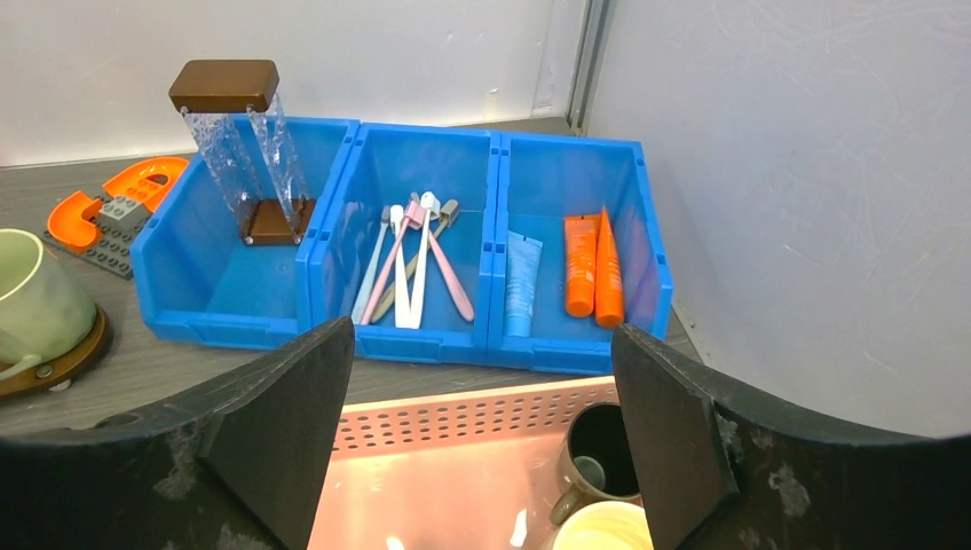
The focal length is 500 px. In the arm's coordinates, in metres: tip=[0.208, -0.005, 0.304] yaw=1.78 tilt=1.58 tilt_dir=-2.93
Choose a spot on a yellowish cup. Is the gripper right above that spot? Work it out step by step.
Yellowish cup: at (608, 524)
Where the gripper would land: (473, 547)
Offset right in the picture: about 0.087 m
Offset up in the picture: about 0.000 m
Picture right, in the arm's axes = (cos(yaw), sin(yaw)) = (cos(1.78), sin(1.78)) = (-0.208, 0.978)
Picture up, in the arm's axes = (-sin(yaw), cos(yaw)) = (-0.978, -0.208)
Move = offset right * picture right + offset up * picture up = 0.087 * (-0.208, 0.978) + 0.000 * (-0.978, -0.208) = (-0.018, 0.085) m
Target = tip + move = (0.208, -0.005) + (-0.018, 0.085) = (0.190, 0.080) m
Length of the move = sqrt((-0.018)^2 + 0.085^2) = 0.087 m
Lined up (within 0.02 m)? 0.087 >= 0.02, so no
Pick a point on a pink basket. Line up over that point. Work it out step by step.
Pink basket: at (440, 481)
Where the gripper would land: (473, 547)
Offset right in the picture: about -0.028 m
Offset up in the picture: about 0.049 m
Picture right, in the arm's axes = (cos(yaw), sin(yaw)) = (cos(1.78), sin(1.78)) = (-0.208, 0.978)
Picture up, in the arm's axes = (-sin(yaw), cos(yaw)) = (-0.978, -0.208)
Move = offset right * picture right + offset up * picture up = -0.028 * (-0.208, 0.978) + 0.049 * (-0.978, -0.208) = (-0.042, -0.038) m
Target = tip + move = (0.208, -0.005) + (-0.042, -0.038) = (0.166, -0.043) m
Length of the move = sqrt((-0.042)^2 + (-0.038)^2) = 0.057 m
Lined up before moving (within 0.02 m)? 0.057 >= 0.02, so no
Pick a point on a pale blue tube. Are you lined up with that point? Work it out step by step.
Pale blue tube: at (523, 249)
Where the gripper would land: (473, 547)
Offset right in the picture: about 0.048 m
Offset up in the picture: about 0.292 m
Picture right, in the arm's axes = (cos(yaw), sin(yaw)) = (cos(1.78), sin(1.78)) = (-0.208, 0.978)
Picture up, in the arm's axes = (-sin(yaw), cos(yaw)) = (-0.978, -0.208)
Move = offset right * picture right + offset up * picture up = 0.048 * (-0.208, 0.978) + 0.292 * (-0.978, -0.208) = (-0.296, -0.014) m
Target = tip + move = (0.208, -0.005) + (-0.296, -0.014) = (-0.088, -0.019) m
Length of the move = sqrt((-0.296)^2 + (-0.014)^2) = 0.296 m
Lined up (within 0.02 m)? 0.296 >= 0.02, so no
